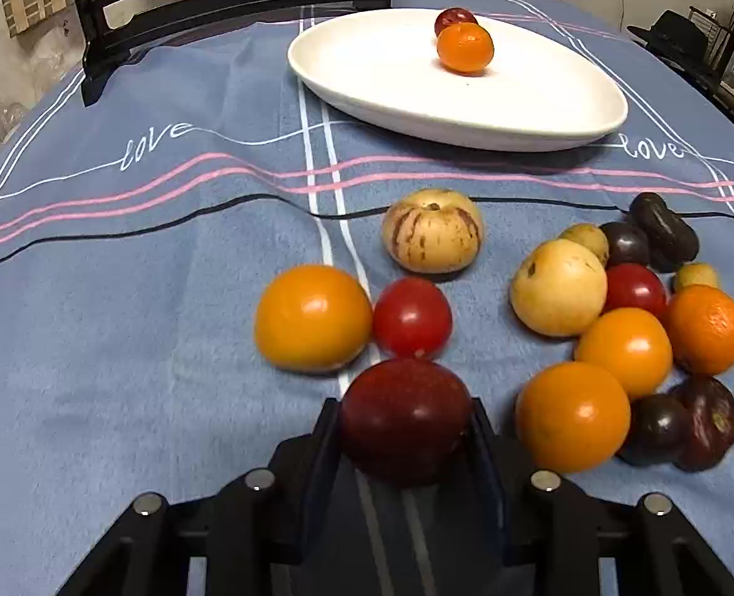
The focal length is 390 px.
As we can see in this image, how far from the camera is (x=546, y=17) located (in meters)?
0.38

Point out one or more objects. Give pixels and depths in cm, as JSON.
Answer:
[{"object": "small orange fruit", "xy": [464, 47], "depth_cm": 24.2}, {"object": "dark red plum", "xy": [406, 418], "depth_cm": 9.4}, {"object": "red tomato", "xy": [412, 318], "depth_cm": 12.6}, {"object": "white oval plate", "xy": [377, 73], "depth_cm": 26.0}]

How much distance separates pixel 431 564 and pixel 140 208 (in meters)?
0.22

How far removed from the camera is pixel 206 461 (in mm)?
116

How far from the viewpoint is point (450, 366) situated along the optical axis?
5.42 inches

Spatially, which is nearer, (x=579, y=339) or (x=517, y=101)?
(x=579, y=339)

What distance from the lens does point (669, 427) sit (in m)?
0.10

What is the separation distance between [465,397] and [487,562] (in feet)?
0.19

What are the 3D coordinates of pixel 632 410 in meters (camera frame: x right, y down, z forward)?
(0.092, 0.039, 0.107)

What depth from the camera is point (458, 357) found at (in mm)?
140

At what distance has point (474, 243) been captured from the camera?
0.14 metres

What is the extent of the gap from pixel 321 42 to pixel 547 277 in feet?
0.86

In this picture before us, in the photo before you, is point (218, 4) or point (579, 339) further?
point (218, 4)

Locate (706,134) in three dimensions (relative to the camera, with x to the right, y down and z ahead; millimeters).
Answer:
(335, -171, 247)

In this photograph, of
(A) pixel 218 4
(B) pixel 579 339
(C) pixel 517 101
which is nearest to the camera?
(B) pixel 579 339

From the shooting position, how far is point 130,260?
16.6 cm

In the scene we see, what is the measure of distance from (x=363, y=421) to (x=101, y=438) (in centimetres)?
10.9

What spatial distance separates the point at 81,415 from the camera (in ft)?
0.40
